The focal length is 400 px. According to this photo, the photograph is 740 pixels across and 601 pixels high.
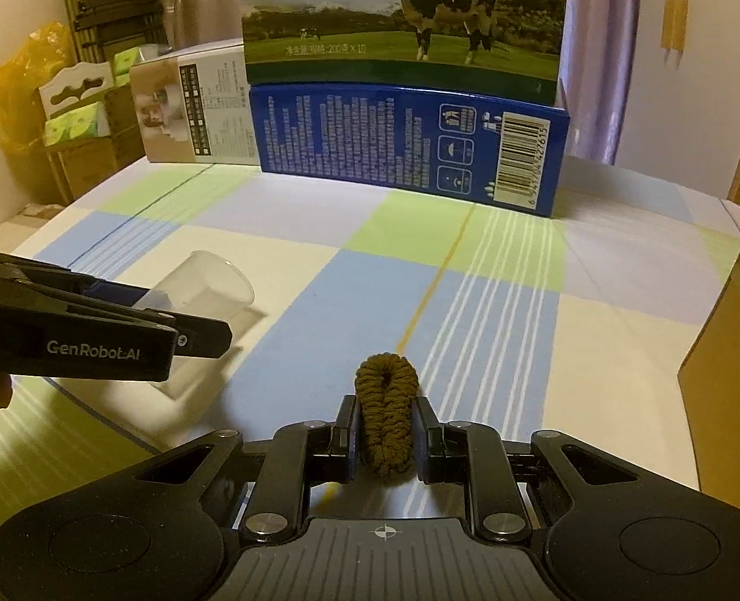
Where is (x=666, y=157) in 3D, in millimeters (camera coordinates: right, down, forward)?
(586, -291, 610)

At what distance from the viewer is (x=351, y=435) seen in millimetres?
101

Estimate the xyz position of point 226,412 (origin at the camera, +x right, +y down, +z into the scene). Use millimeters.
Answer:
(-66, 51, 172)

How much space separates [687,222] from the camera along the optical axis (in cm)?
30.2

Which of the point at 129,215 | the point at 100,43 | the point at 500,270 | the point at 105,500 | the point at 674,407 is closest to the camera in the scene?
the point at 105,500

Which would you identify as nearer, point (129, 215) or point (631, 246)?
point (631, 246)

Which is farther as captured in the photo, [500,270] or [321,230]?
[321,230]

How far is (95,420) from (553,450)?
0.201 metres

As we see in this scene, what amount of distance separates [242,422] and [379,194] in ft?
0.733

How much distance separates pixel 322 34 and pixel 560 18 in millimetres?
183

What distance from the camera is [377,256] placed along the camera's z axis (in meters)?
0.259

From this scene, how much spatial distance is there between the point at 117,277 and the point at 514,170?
0.306 m

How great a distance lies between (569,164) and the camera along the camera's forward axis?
0.389m

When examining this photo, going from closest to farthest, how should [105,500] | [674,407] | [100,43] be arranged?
1. [105,500]
2. [674,407]
3. [100,43]

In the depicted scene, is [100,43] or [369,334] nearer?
[369,334]

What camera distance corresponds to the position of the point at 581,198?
32.7 cm

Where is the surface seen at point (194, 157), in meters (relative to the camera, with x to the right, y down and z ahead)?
(-0.196, -0.159, 0.401)

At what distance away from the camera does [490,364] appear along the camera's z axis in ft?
0.619

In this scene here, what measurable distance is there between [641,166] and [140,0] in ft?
6.065

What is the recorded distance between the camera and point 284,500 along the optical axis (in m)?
0.063

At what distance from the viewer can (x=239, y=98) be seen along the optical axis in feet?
1.121

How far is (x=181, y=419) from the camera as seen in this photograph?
16.8 centimetres

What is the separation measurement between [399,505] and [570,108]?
3.968 feet
